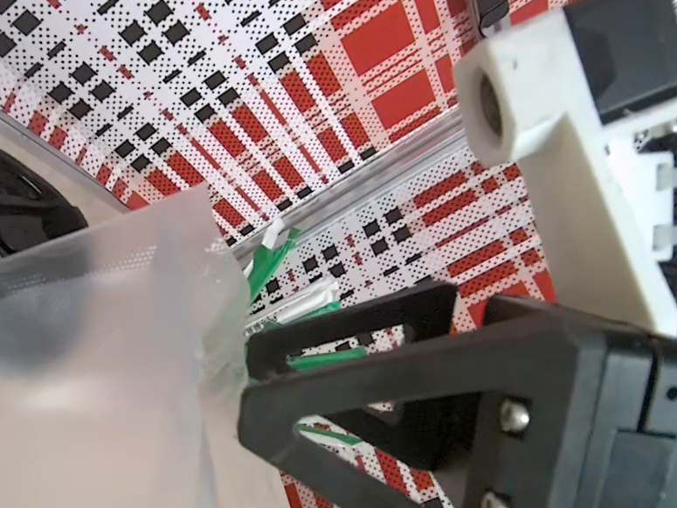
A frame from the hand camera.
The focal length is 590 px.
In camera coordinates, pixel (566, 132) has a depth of 18.0 centimeters.
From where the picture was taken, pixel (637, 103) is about 18.0 centimeters away.
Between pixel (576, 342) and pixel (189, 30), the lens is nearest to pixel (576, 342).
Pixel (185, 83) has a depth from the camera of 67.2 centimeters.
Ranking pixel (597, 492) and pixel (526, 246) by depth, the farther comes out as pixel (526, 246).
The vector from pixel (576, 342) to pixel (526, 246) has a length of 70.8 centimeters.
